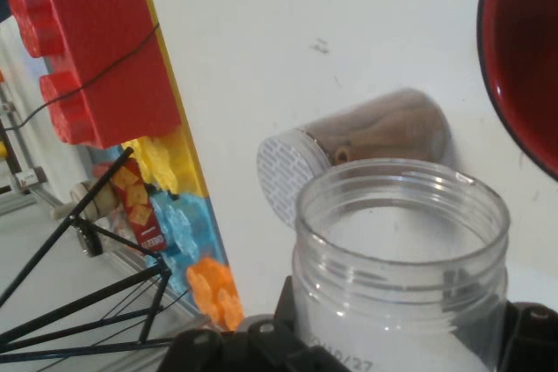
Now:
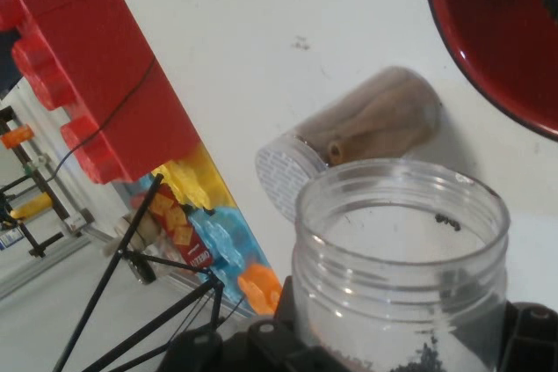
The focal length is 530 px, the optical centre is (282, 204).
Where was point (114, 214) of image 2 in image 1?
[71, 178]
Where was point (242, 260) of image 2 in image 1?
[196, 252]
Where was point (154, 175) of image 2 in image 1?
[123, 148]
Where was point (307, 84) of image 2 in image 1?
[316, 88]
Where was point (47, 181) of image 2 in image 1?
[6, 130]
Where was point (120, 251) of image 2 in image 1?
[72, 217]
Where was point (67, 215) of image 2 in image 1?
[19, 170]
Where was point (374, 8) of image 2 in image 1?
[406, 27]
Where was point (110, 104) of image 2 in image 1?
[98, 64]
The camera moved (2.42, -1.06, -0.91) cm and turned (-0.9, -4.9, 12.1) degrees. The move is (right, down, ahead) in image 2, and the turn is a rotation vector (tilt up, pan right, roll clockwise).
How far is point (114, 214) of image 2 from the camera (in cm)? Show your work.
In image 1: (71, 178)
Lens distortion: small
Without the rotation = (71, 178) rotated by (0.9, 4.9, -12.1) degrees = (120, 209)
Disparity in x = 120 − 114 = 6 px, too small to triangulate
Estimated depth ≈ 152.4 cm
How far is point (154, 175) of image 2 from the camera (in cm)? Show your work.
In image 1: (123, 148)
Lens distortion: small
Without the rotation = (123, 148) rotated by (0.9, 4.9, -12.1) degrees = (162, 170)
Disparity in x = 162 − 154 = 8 px, too small to triangulate
Estimated depth ≈ 117.4 cm
